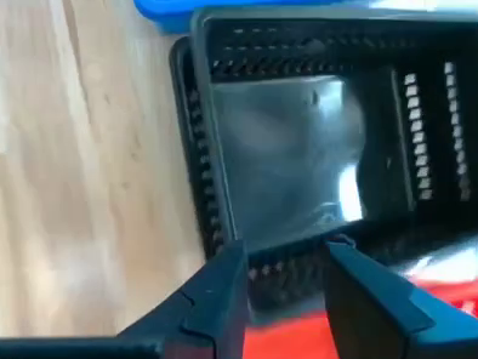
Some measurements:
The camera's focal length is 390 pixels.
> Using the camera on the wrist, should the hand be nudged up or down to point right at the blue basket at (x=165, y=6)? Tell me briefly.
Up from the camera's view.
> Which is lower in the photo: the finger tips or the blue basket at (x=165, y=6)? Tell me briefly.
The finger tips are lower in the photo.
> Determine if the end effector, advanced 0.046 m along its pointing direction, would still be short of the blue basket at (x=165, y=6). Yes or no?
yes
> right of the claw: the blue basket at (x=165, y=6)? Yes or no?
no
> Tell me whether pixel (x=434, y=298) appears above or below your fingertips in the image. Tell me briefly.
Pixel (x=434, y=298) appears below the fingertips in the image.
